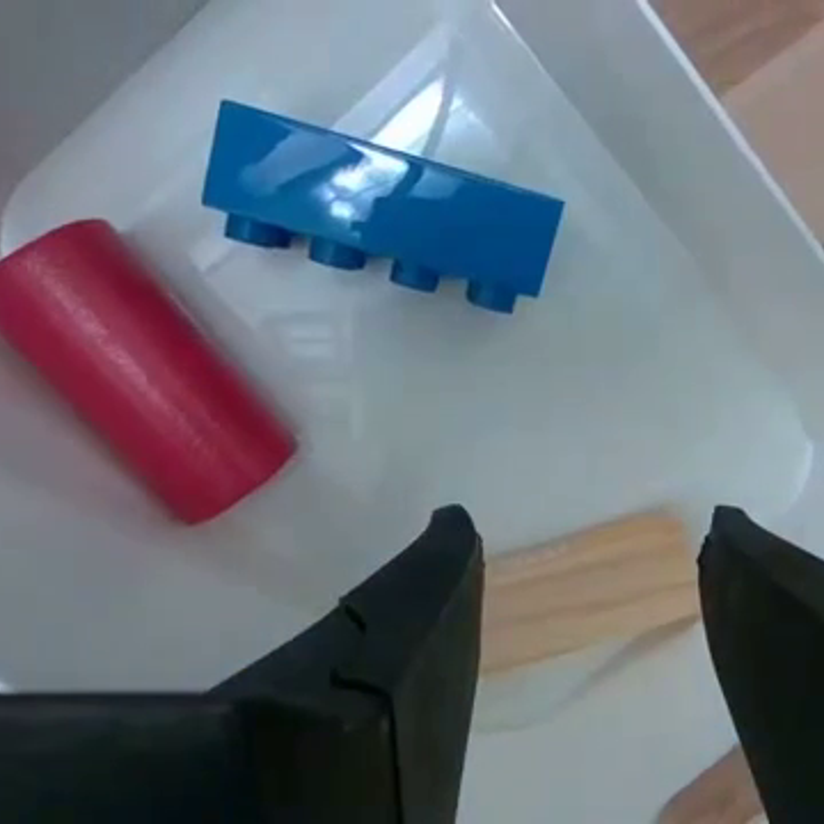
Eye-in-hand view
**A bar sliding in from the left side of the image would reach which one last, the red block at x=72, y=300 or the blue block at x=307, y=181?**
The blue block.

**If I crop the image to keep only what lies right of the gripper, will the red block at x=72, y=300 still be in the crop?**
No.

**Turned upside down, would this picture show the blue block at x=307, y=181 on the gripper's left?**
No.

